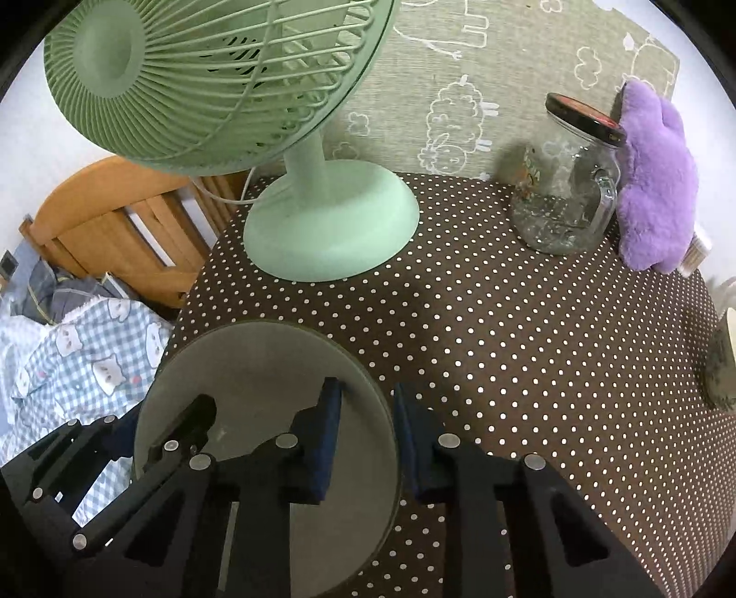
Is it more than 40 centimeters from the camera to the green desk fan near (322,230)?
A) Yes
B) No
B
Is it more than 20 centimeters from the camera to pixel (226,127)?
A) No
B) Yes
A
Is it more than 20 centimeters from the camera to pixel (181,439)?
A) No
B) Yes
A
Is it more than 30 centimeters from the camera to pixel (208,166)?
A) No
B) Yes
A
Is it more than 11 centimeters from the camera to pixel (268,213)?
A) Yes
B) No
A
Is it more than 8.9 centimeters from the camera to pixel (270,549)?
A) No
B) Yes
A
